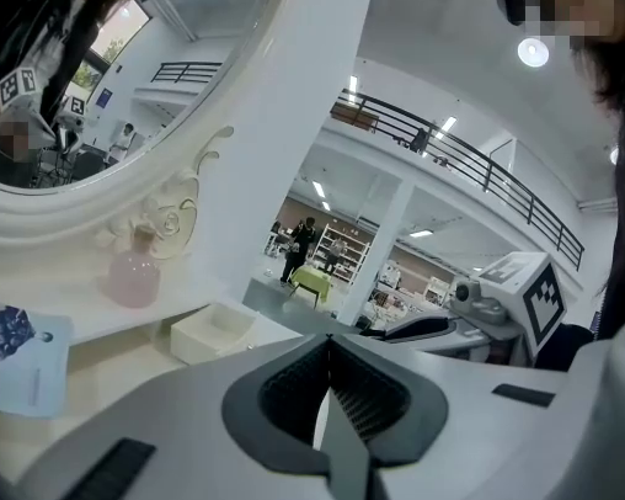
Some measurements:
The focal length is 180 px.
If I'm looking through this camera, how far away is the point at (362, 306), in m?
=> 2.70m.
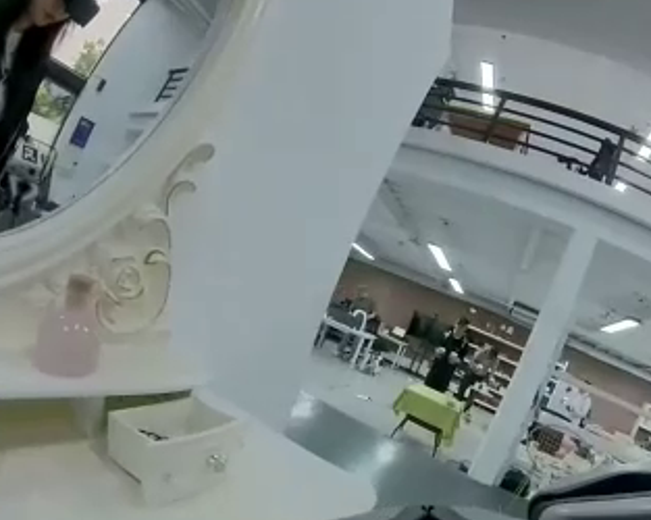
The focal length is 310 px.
If I'm looking through this camera, how far away is the point at (541, 198), in m?
=> 2.38m.
